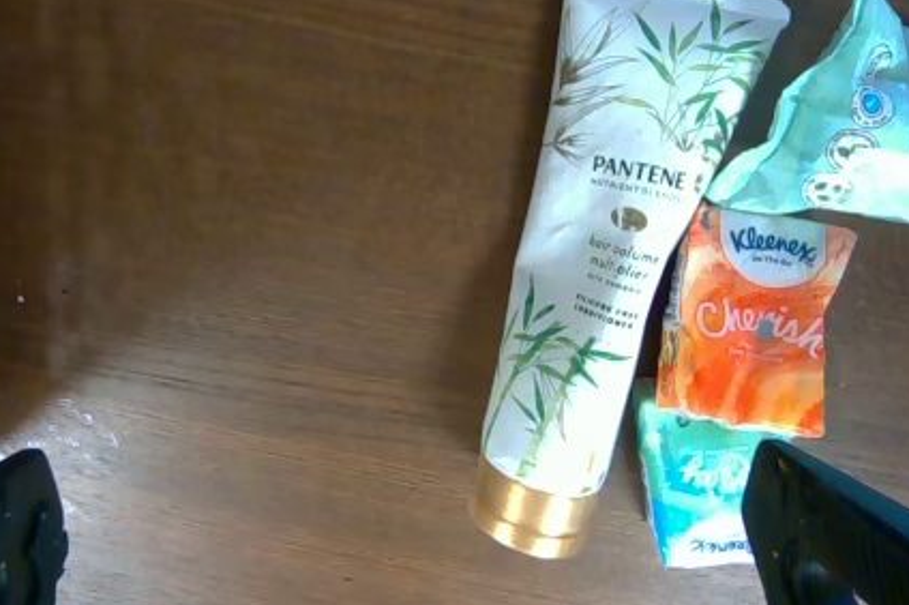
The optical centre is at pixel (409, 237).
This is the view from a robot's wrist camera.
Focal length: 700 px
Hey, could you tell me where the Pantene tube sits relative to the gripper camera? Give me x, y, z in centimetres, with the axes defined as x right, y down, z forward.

(8.7, -6.5, 23.4)

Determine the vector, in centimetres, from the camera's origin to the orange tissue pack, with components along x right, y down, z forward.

(12.1, 0.8, 23.9)

